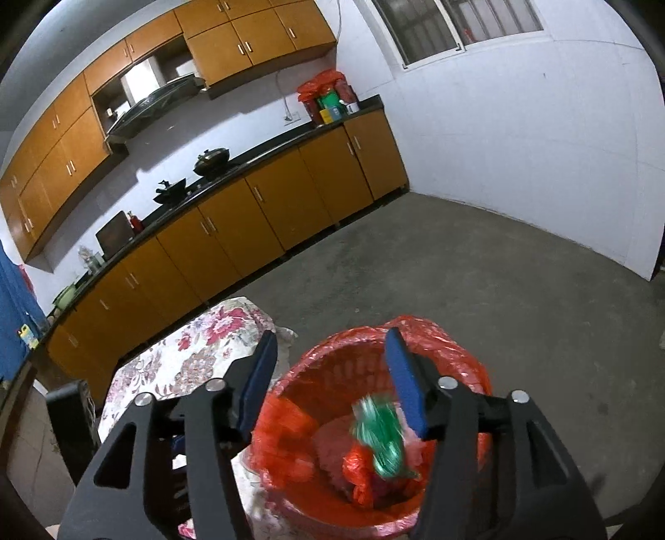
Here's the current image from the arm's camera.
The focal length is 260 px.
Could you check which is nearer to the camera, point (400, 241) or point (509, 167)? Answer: point (509, 167)
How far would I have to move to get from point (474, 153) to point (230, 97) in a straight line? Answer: around 195 cm
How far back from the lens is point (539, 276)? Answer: around 82 cm
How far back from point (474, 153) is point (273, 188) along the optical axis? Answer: around 46 cm
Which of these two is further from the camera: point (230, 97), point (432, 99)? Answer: point (230, 97)
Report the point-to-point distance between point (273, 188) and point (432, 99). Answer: around 120 cm
